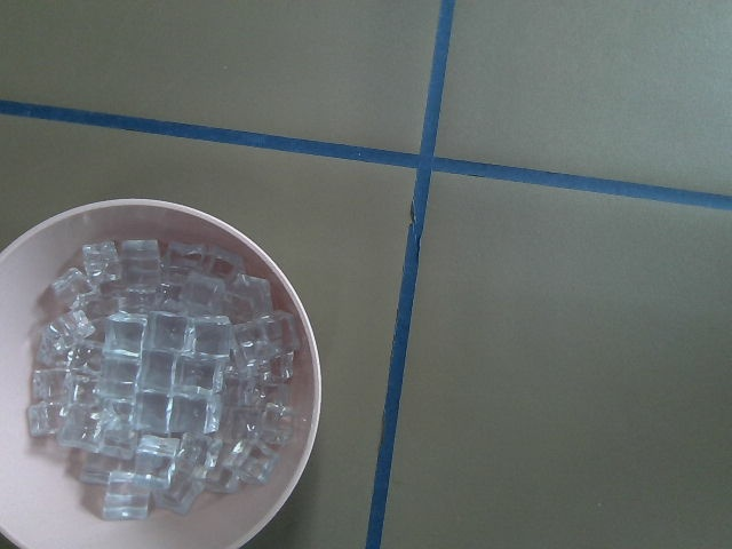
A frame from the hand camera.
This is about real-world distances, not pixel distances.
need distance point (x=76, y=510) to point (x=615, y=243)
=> Around 39.2 cm
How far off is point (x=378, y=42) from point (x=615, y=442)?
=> Around 33.2 cm
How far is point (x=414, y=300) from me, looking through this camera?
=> Around 37.7 cm
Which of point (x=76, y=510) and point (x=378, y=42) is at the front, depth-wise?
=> Point (x=76, y=510)
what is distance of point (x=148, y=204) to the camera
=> Around 28.5 cm
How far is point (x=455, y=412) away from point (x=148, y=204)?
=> Around 24.3 cm
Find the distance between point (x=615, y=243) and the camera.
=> Around 37.8 cm
